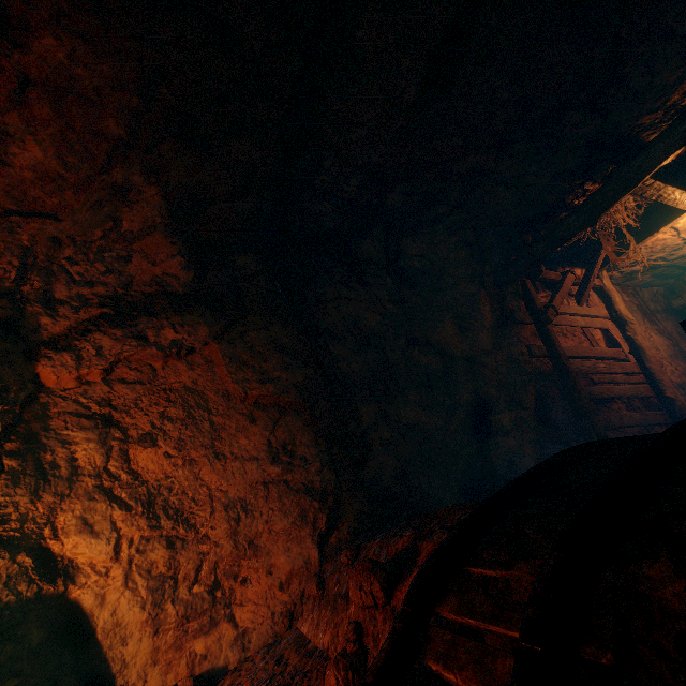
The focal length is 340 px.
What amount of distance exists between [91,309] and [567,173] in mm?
7054

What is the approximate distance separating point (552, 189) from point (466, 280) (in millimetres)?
1958

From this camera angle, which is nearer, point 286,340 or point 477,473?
point 286,340

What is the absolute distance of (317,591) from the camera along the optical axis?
9.42ft

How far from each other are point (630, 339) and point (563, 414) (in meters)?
2.39

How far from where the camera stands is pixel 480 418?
5.78 m

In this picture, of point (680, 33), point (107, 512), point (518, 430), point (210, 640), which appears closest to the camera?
point (210, 640)

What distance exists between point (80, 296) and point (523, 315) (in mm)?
6809

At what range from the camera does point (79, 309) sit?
12.6 ft

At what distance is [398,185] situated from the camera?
5.18 m

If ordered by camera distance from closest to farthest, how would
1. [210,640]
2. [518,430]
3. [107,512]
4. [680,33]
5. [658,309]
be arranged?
[210,640], [107,512], [680,33], [518,430], [658,309]

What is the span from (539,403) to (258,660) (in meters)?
5.83

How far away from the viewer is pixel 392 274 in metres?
5.99

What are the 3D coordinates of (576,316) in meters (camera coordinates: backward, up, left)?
(-7.02, 0.54, -4.77)

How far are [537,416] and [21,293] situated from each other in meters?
7.62

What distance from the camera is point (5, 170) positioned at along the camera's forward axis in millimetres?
2893

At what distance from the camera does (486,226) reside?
254 inches

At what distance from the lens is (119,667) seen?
3.03m

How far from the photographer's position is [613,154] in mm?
5328

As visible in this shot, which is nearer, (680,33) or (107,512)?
(107,512)

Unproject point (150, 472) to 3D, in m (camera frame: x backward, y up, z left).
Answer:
(-3.55, -1.34, 1.99)

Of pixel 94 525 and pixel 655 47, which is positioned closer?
pixel 94 525

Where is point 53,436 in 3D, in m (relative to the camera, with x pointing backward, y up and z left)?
(-3.35, -0.91, 2.83)
